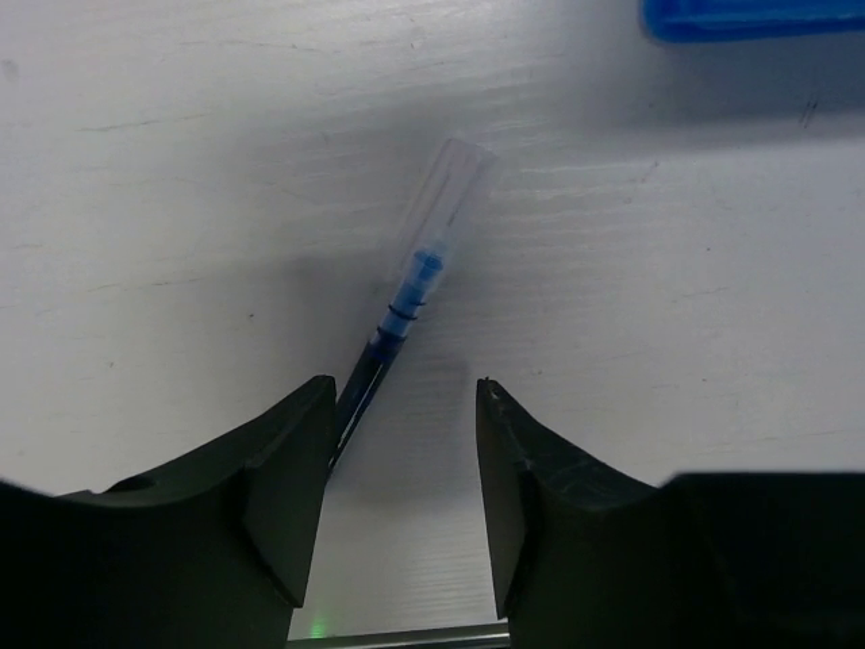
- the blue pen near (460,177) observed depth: 140 mm
